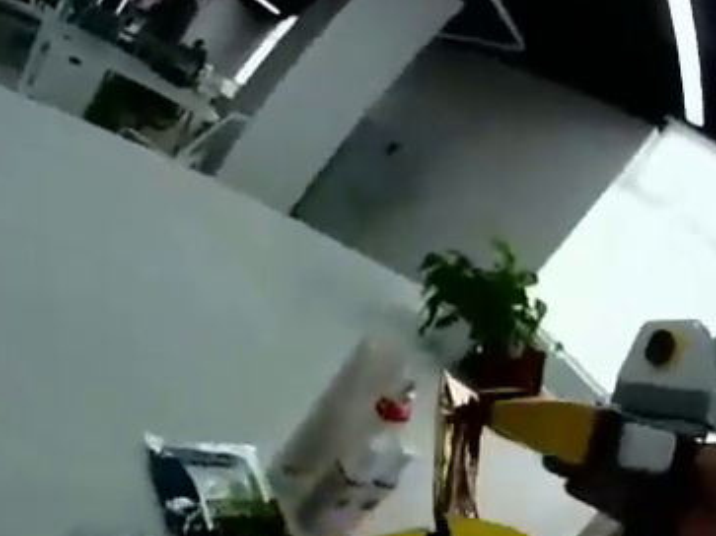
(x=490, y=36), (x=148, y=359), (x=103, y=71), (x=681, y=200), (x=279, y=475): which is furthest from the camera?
(x=490, y=36)

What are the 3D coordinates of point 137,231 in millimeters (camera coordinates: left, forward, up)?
(360, 613, 70)

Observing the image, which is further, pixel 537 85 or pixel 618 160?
pixel 537 85

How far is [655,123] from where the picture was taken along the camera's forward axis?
223.7cm

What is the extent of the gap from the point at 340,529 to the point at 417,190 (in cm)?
309.0

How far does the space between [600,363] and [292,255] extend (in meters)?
1.98

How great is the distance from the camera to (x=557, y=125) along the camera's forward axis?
2.71 metres

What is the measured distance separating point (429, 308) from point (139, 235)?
745 millimetres

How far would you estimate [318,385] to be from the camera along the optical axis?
58.0cm

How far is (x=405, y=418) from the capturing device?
368mm

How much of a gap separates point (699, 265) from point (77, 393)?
272.8 cm

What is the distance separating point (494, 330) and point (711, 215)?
6.746 ft

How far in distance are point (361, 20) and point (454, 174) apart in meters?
1.38

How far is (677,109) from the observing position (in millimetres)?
2151

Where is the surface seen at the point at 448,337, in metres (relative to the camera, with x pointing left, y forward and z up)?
(-0.244, 1.096, -0.187)

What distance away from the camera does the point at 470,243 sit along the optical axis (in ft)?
9.38

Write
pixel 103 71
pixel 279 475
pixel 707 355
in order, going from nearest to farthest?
pixel 707 355 → pixel 279 475 → pixel 103 71

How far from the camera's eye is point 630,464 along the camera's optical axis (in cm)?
14.6

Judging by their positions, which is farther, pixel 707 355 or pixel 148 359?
pixel 148 359

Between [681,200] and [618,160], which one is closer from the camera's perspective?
[681,200]

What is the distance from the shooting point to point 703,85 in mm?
1574

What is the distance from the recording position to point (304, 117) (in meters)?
2.92

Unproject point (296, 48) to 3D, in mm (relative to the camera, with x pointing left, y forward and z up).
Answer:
(476, 2707, 1594)
